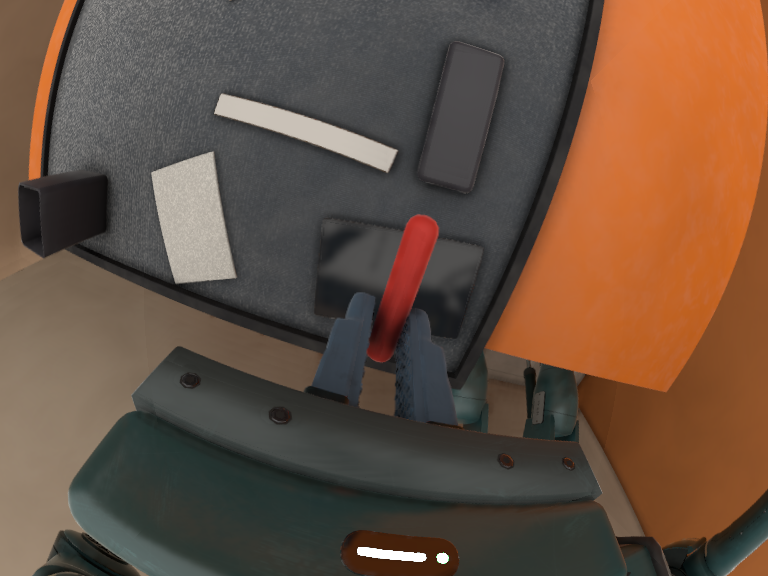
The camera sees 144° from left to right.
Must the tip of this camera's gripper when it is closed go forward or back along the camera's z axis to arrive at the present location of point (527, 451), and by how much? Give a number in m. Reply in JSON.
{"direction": "back", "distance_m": 0.090}

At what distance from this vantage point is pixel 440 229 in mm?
324

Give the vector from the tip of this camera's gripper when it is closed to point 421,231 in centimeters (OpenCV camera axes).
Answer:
(1.4, -3.8, -3.1)

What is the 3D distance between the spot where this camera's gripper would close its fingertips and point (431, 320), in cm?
21.4

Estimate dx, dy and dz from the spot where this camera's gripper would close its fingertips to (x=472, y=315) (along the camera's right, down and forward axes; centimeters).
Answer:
(10.7, 1.9, 21.0)

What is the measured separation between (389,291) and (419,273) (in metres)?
0.016

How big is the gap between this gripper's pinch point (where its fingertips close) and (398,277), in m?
0.030

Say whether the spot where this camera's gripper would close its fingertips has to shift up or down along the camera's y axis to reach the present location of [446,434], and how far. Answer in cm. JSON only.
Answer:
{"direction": "down", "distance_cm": 1.8}

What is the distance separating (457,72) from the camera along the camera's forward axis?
0.243 metres

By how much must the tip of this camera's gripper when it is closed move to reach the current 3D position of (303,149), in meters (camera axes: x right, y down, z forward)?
(-0.087, -0.163, 0.144)

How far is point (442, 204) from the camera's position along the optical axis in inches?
12.32

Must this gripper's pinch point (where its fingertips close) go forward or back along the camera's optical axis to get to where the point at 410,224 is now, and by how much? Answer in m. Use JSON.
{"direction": "back", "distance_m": 0.029}

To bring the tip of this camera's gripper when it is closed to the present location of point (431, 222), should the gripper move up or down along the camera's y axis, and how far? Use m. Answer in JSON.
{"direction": "up", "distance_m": 0.042}

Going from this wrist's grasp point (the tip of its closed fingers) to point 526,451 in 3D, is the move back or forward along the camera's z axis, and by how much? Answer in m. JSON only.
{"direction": "back", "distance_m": 0.090}

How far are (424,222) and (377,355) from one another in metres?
0.066

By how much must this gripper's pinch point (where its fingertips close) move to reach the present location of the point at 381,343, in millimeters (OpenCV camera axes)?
(-2, 11, -10)

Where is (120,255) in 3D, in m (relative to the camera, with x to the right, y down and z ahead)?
(-0.414, -0.051, 0.354)

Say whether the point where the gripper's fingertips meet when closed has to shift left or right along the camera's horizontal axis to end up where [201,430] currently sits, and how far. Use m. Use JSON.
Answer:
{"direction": "left", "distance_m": 0.034}

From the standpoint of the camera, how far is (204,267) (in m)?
0.350
